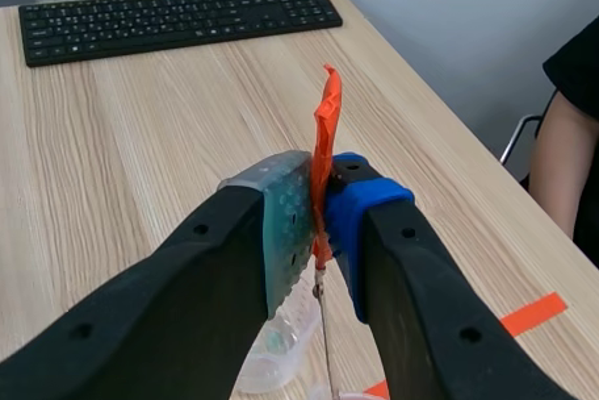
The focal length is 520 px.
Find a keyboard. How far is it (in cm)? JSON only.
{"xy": [175, 17], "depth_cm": 71.1}
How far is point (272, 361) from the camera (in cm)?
39.4
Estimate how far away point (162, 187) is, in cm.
52.7
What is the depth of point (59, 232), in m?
0.47
